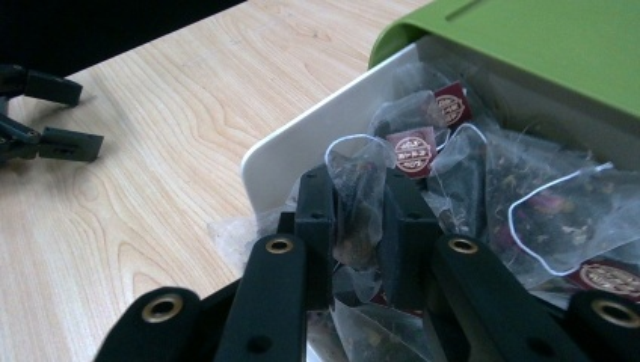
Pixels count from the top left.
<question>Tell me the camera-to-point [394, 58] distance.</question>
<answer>0.140 meters</answer>
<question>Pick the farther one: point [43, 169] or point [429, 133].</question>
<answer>Point [43, 169]</answer>
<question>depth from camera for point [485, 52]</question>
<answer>0.119 meters</answer>
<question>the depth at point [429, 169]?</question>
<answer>0.136 meters</answer>
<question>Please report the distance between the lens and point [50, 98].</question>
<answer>0.309 meters</answer>
